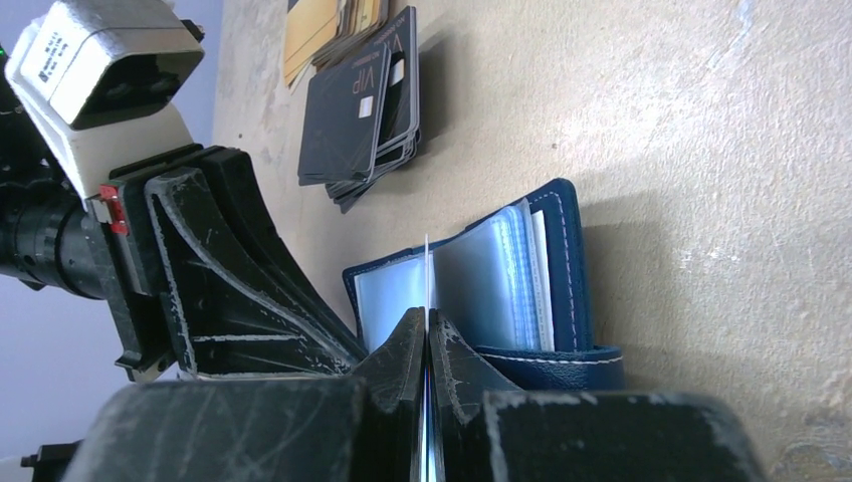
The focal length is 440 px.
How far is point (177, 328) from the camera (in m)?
0.20
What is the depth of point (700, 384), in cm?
10.3
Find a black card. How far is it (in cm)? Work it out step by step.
Position in the image: (347, 87)
Opposite edges: (335, 180), (351, 60)
Span in pixels = √((351 − 335)² + (180 − 60)²) = 121 px
Physical span ≈ 5.6 cm
Distance = focal length × physical span ÷ span in pixels = 440 × 5.6 ÷ 121 = 20.4 cm
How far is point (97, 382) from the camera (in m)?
0.61
